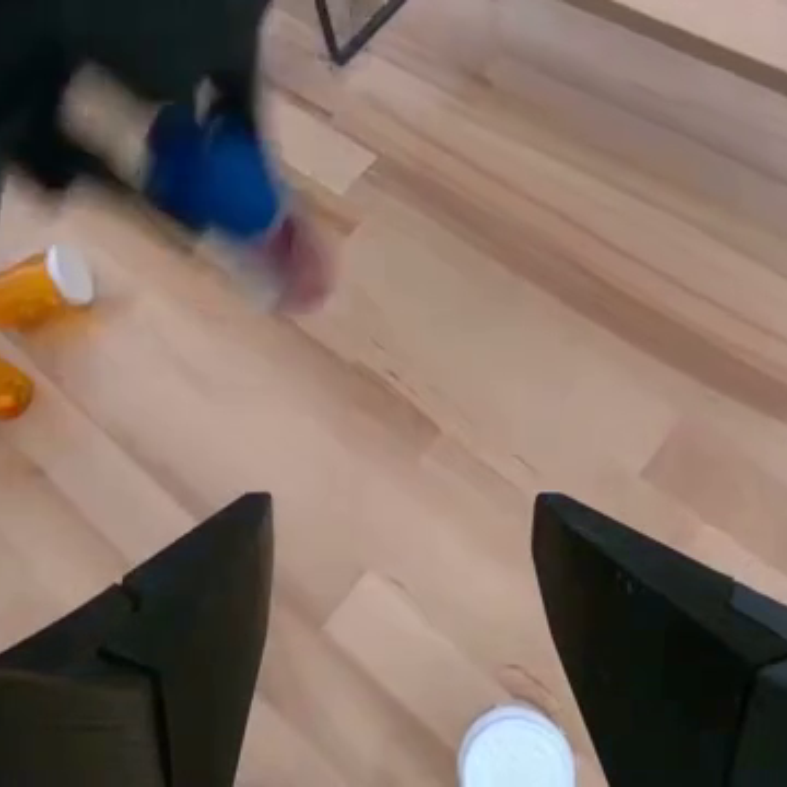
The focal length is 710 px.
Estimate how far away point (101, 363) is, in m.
0.499
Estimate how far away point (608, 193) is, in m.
0.465
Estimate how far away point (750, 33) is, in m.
0.311
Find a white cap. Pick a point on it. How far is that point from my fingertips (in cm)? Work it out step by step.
Where the fingertips would meet: pixel (411, 518), depth ≈ 10.9 cm
White cap: pixel (517, 750), depth ≈ 27.8 cm
Ahead = object depth - fingertip depth = 27.8 - 10.9 = 16.9 cm
Right of the fingertips ≈ 5.8 cm
Down from the fingertips ≈ 12.0 cm
Total distance = sqrt(ahead^2 + right^2 + down^2) = sqrt(16.9^2 + 5.8^2 + 12.0^2) = 21.5 cm
